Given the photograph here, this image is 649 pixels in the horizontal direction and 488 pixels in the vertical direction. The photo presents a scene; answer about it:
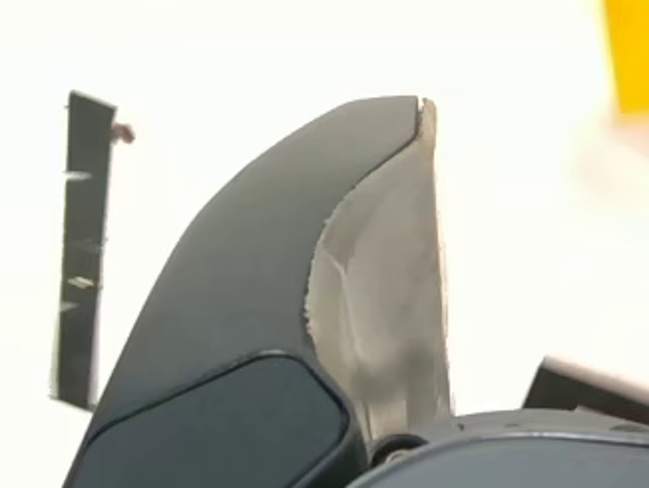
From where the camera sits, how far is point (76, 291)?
13.16 inches

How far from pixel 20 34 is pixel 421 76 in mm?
145

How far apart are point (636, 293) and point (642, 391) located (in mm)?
41

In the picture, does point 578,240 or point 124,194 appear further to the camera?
point 124,194

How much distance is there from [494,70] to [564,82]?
0.86 inches

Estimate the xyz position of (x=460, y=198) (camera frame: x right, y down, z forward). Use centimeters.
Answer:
(4.6, -1.6, 26.0)

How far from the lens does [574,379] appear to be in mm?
279

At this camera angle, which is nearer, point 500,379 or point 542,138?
point 542,138

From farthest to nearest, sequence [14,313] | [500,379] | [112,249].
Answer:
1. [14,313]
2. [112,249]
3. [500,379]

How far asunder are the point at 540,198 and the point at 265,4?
4.31 inches

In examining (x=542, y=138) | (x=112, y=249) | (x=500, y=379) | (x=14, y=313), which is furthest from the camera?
(x=14, y=313)

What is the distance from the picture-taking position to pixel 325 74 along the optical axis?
254 millimetres

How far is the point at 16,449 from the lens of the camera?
1.290 ft

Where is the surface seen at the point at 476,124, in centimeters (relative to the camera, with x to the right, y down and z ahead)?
(4.9, -3.9, 24.5)

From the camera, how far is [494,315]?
0.277 m

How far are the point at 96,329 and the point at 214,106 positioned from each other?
0.120m

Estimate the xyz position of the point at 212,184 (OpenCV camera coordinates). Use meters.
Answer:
(-0.040, -0.022, 0.289)

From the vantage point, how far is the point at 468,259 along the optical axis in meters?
0.270

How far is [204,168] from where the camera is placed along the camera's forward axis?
0.287 metres

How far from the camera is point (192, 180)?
29.1cm

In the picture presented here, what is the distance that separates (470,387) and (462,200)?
0.077 meters

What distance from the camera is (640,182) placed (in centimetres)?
23.6
